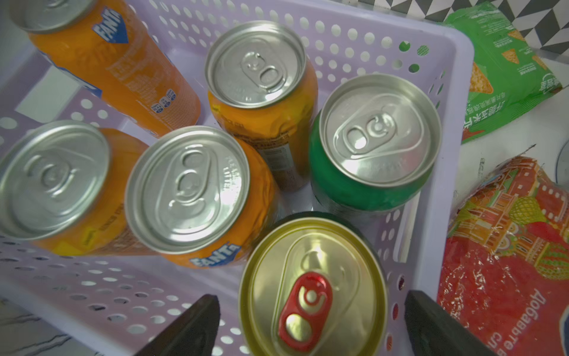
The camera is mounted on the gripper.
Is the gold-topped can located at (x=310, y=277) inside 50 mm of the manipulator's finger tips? Yes.
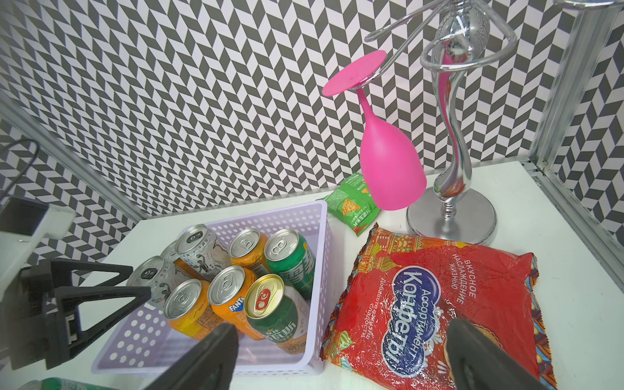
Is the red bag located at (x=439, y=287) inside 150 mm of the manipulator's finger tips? No.
